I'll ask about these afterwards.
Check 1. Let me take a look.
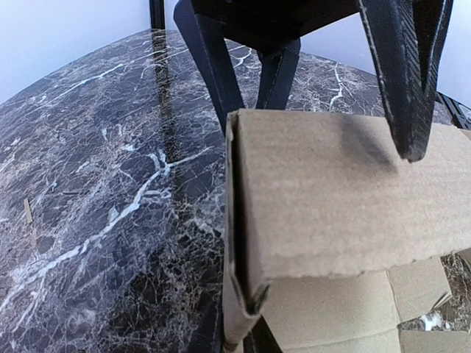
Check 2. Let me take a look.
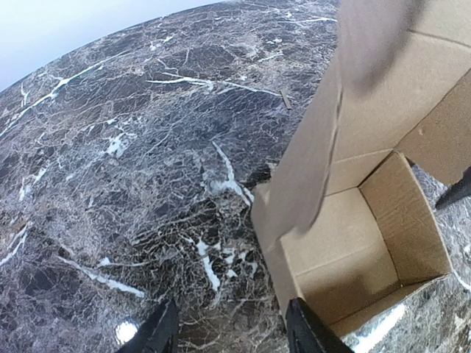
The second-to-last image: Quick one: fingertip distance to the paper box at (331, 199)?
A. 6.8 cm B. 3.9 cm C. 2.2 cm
A
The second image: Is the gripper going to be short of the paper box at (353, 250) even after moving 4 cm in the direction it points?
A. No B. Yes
B
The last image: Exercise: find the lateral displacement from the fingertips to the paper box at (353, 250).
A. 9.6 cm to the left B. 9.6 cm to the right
B
